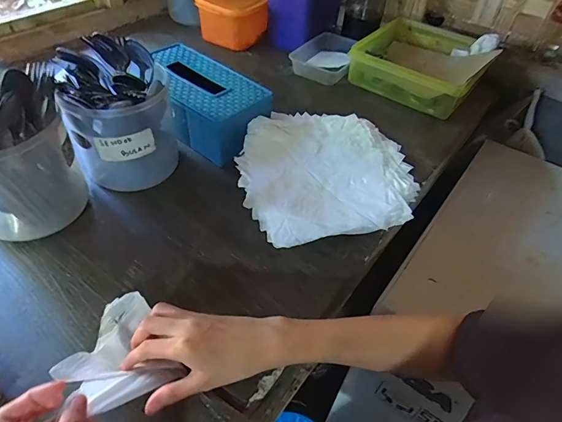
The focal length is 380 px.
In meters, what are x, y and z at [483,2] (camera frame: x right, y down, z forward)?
(0.460, -0.474, 0.871)

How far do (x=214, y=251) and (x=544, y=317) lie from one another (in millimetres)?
499

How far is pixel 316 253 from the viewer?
0.490 metres

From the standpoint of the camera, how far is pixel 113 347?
38.4cm

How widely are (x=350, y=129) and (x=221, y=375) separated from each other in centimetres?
42.2

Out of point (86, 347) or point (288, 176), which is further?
point (288, 176)

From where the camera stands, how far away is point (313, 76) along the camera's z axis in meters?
0.807

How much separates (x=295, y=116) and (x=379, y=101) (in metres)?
0.229

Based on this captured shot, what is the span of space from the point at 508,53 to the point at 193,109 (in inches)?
27.07

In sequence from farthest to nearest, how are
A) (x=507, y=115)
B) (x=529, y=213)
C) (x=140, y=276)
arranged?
1. (x=507, y=115)
2. (x=529, y=213)
3. (x=140, y=276)

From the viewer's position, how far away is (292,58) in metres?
0.808

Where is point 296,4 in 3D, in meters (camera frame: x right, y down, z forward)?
(0.033, -0.438, 0.813)

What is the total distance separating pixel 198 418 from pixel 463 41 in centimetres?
85.0

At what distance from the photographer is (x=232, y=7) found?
0.834 m

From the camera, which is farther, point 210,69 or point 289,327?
point 210,69

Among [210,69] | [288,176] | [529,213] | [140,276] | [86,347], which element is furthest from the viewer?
[529,213]

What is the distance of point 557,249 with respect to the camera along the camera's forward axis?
0.647m

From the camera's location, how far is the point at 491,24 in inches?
35.35

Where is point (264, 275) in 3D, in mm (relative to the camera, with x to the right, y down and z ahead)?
(-21, 79, 472)

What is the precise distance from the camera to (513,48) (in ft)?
2.773

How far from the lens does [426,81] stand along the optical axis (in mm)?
695

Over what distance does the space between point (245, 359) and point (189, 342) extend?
5.3 centimetres

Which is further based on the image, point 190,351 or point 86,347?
point 86,347
